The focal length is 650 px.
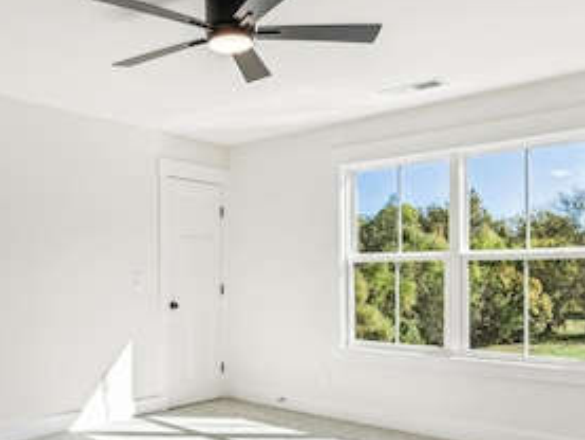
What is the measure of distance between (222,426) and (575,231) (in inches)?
111

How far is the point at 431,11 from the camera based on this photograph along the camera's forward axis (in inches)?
133

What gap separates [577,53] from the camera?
164 inches

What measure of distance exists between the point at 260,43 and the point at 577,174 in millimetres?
2328

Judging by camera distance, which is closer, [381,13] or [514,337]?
[381,13]

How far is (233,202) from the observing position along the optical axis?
6.22 m

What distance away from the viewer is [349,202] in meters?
5.61

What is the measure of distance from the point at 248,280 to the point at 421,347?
5.61 feet

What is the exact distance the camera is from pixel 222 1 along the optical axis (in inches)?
111

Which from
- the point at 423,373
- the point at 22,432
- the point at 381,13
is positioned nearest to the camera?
the point at 381,13

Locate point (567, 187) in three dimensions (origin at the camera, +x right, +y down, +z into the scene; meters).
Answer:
(1.75, -0.19, 4.66)

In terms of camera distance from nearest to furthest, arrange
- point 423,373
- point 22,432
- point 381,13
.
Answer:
point 381,13 < point 22,432 < point 423,373

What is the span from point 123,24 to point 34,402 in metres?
2.79

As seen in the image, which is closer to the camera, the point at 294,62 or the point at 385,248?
the point at 294,62

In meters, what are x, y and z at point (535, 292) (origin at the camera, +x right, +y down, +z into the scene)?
(1.60, 0.51, 4.71)

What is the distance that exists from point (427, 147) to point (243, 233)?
187 centimetres

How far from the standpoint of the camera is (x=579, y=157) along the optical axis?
182 inches

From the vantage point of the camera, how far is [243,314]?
19.9 feet

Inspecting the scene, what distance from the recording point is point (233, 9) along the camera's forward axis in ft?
9.32

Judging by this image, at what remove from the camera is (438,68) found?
4267 millimetres

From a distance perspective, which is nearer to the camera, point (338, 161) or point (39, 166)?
point (39, 166)

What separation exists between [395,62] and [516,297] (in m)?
1.88

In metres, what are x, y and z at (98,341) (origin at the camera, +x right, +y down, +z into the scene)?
(-1.56, 0.97, 4.95)
